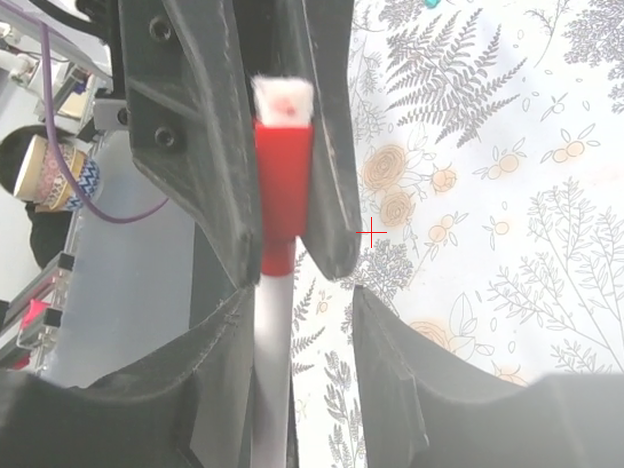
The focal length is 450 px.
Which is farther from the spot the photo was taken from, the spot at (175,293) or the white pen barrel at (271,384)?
spot at (175,293)
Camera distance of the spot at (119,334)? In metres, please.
0.566
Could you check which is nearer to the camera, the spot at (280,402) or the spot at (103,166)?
spot at (280,402)
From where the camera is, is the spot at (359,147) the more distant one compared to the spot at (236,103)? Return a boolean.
True
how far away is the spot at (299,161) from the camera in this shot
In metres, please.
0.092
